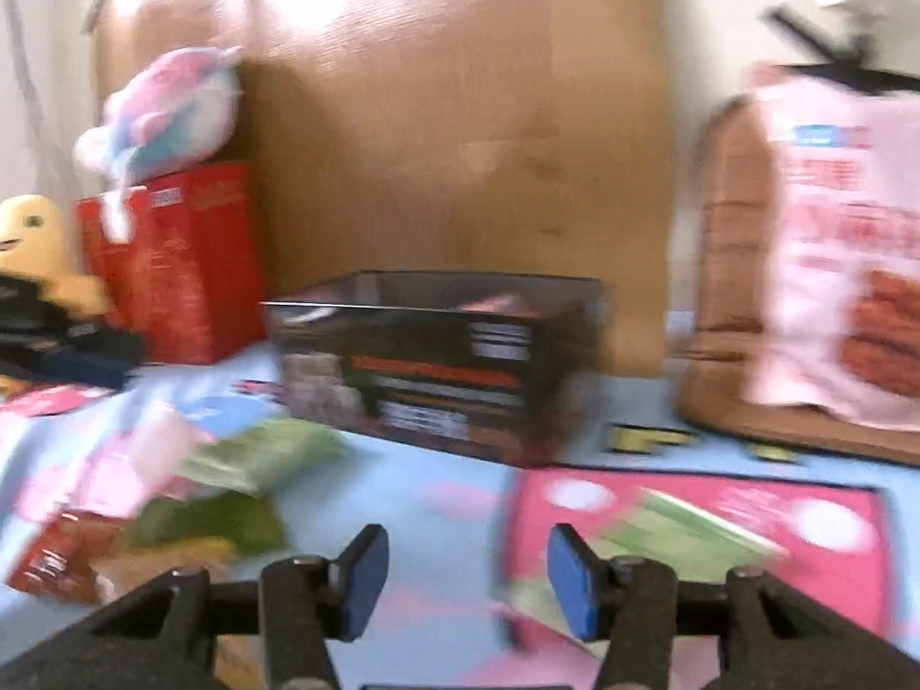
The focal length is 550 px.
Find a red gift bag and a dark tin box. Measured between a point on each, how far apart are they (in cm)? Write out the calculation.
Red gift bag: pixel (184, 286), depth ≈ 47.5 cm
Dark tin box: pixel (481, 365), depth ≈ 28.3 cm
Difference in the image plane ≈ 29.8 cm
Depth difference = 47.5 - 28.3 = 19.2 cm
Total distance = √(difference in the image plane² + depth difference²) = √(29.8² + 19.2²) = 35.4 cm
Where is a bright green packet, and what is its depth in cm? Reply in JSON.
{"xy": [261, 457], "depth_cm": 27.6}
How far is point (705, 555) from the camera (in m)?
0.189
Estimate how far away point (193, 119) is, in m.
0.415
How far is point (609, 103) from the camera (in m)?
0.359
